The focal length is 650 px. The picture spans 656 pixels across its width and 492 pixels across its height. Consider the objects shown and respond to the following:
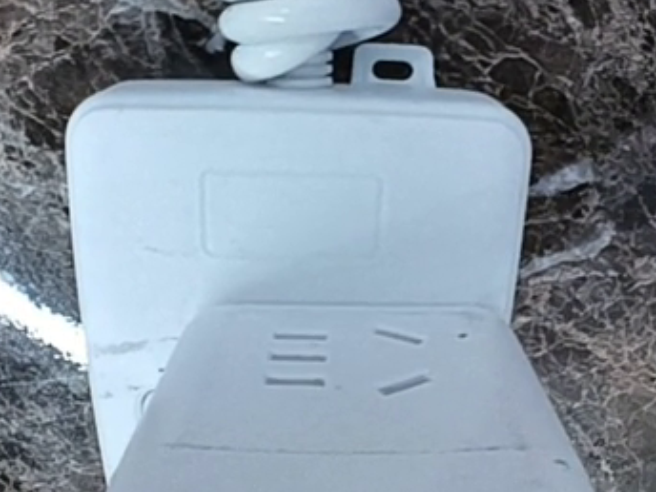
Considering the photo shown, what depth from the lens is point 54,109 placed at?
0.13 m

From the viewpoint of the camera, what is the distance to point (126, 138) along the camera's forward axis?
10.1 cm

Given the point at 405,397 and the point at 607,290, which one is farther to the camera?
the point at 607,290

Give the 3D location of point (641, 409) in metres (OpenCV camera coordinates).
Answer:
(0.081, 0.043, 0.153)

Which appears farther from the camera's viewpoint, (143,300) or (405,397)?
(143,300)

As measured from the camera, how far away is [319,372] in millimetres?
87

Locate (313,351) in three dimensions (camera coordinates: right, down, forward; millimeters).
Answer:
(-2, 15, 92)

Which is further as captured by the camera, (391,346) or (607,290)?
(607,290)

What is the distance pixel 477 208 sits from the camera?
0.10 m

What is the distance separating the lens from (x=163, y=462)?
0.223 ft

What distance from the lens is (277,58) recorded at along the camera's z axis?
0.10 meters

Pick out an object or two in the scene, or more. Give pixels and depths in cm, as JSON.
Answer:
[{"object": "white power strip", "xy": [300, 210], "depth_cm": 10.4}]

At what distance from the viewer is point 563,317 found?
0.14 meters

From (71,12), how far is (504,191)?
0.305ft

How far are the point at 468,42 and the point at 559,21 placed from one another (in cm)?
2.0

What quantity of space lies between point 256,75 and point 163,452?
0.203 feet

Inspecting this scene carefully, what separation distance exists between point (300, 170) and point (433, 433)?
4.7 centimetres

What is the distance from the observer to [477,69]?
0.13 m
